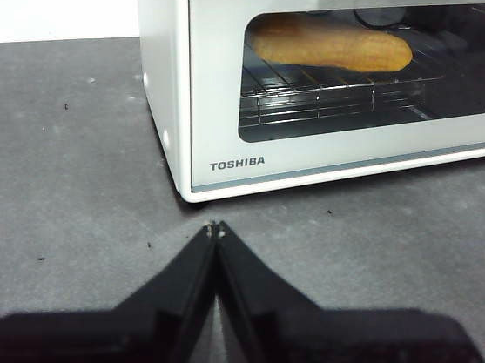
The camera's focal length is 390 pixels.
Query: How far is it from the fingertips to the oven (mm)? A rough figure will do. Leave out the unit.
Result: 184
